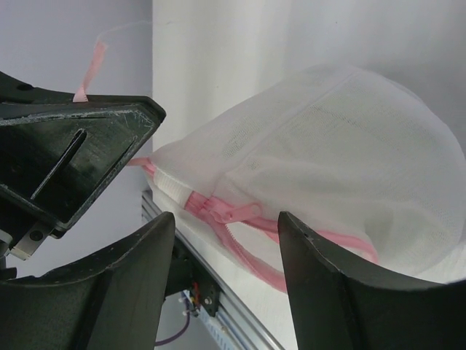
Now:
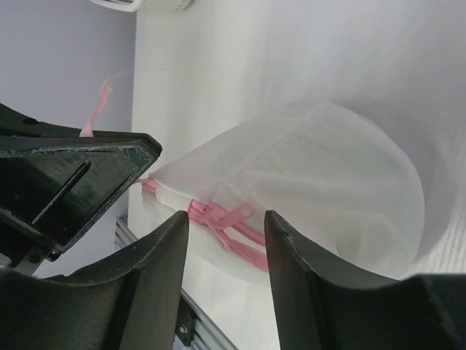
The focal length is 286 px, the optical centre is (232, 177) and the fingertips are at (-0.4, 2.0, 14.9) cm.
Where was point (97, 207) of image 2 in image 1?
[98, 181]
